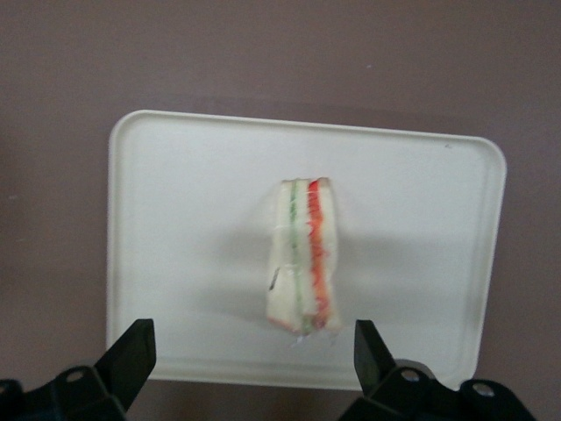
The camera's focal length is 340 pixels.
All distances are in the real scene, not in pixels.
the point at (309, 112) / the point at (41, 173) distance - 0.267 m
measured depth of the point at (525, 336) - 0.355 m
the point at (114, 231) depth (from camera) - 0.334 m
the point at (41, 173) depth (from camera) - 0.328 m
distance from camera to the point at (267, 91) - 0.322 m
